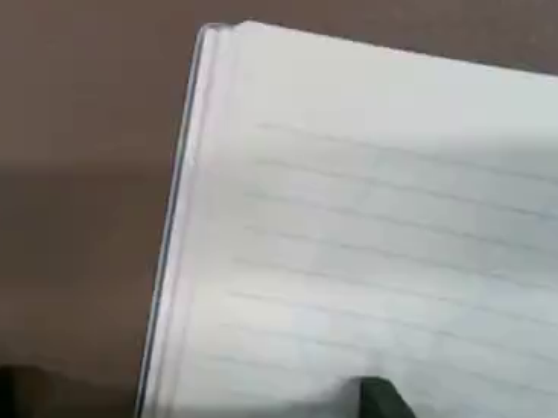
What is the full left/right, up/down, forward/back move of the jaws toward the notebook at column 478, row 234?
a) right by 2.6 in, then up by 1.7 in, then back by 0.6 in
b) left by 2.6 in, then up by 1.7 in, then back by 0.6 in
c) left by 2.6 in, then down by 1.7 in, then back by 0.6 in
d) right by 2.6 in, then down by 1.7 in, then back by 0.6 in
a
